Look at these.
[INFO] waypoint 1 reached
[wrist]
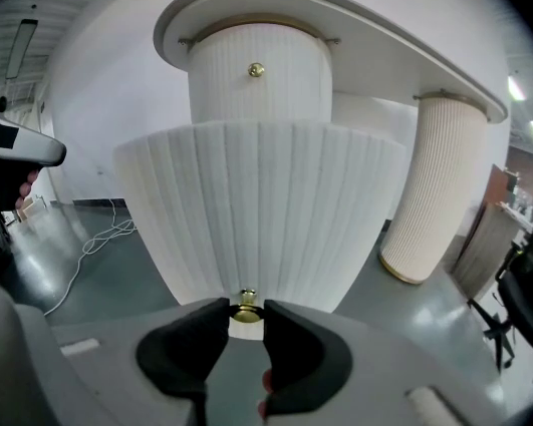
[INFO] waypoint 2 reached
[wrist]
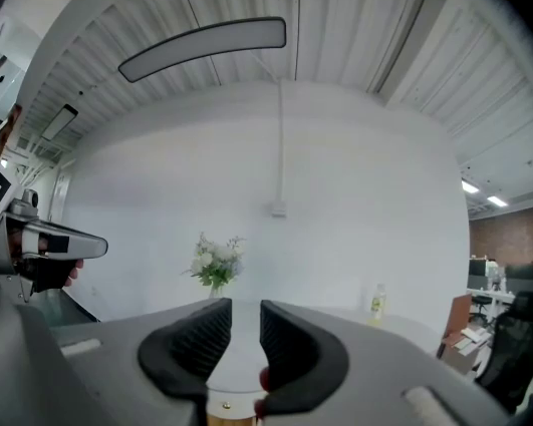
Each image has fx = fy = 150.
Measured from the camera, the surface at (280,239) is nine hundred nine millimetres away.
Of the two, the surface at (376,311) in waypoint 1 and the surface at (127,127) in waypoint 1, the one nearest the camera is the surface at (376,311) in waypoint 1.
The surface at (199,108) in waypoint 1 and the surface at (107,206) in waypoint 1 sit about one thousand seven hundred ninety-seven millimetres from each other.
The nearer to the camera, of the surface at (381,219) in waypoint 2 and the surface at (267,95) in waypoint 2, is the surface at (381,219) in waypoint 2.
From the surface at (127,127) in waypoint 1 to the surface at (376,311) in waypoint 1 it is one thousand seven hundred eighty-three millimetres.
